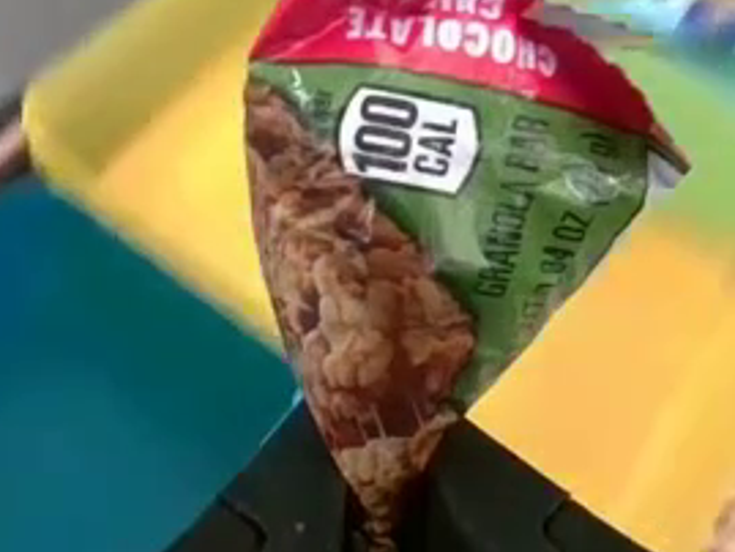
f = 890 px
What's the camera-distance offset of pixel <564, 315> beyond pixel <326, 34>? 0.296 meters
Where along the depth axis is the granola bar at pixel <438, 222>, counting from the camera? 0.079 meters
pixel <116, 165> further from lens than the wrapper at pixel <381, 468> yes
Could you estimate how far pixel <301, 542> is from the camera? 0.066 meters
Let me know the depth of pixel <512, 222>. 0.080 meters
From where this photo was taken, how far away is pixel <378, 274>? 0.079 meters
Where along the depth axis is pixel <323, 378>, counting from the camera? 0.081 meters
